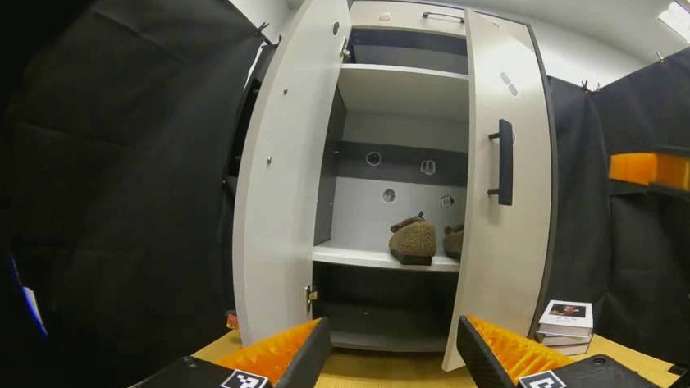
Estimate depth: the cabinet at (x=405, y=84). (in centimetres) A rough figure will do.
approximately 55 centimetres
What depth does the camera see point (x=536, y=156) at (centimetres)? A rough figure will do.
approximately 38 centimetres
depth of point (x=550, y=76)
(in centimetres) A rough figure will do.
approximately 85 centimetres
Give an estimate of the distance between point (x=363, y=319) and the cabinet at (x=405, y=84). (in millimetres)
approximately 628 millimetres
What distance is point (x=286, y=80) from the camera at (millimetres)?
approximately 286 millimetres
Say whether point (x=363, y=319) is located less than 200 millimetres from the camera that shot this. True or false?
false
